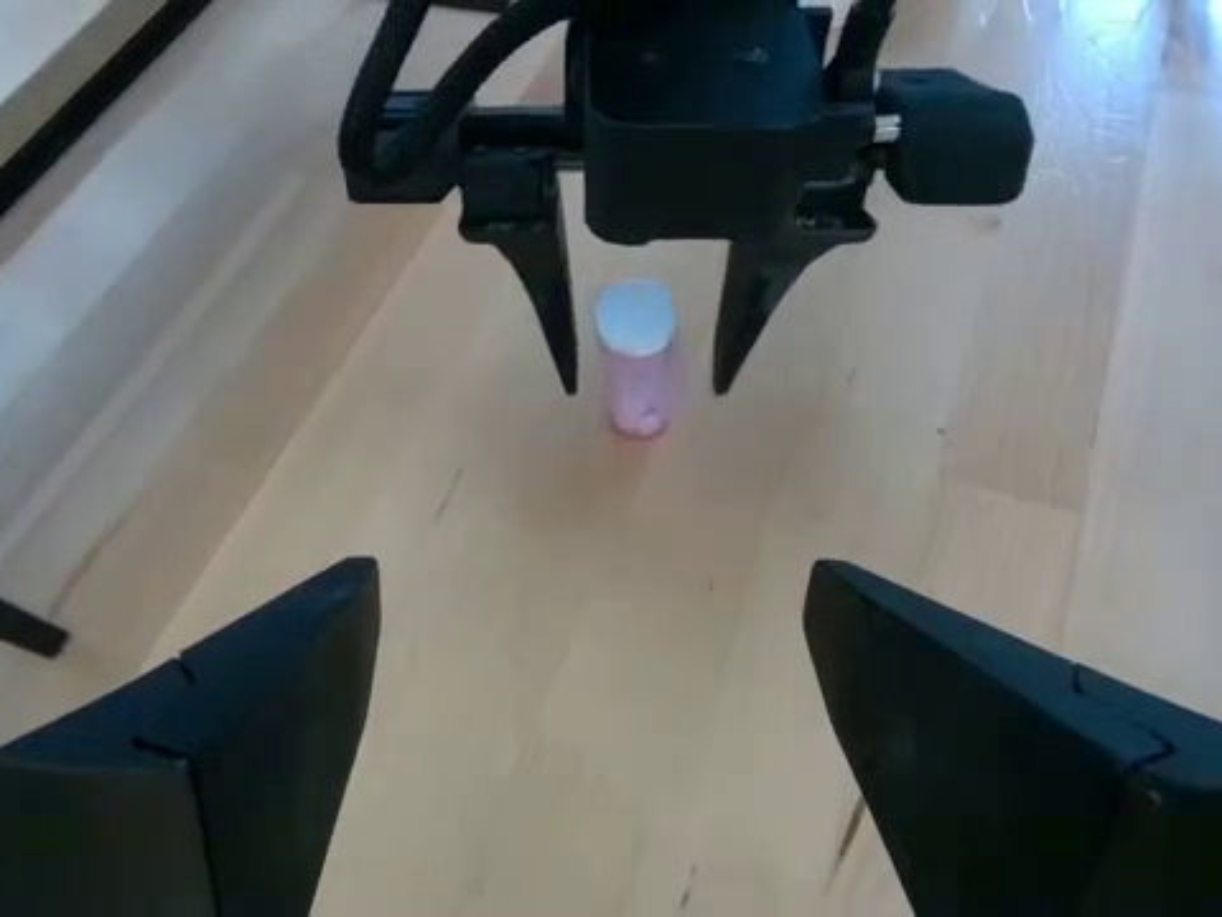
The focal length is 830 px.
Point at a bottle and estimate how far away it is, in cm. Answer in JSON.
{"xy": [642, 403], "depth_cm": 29.6}
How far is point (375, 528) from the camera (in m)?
0.312
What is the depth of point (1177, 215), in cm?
32.9
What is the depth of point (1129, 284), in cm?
31.7
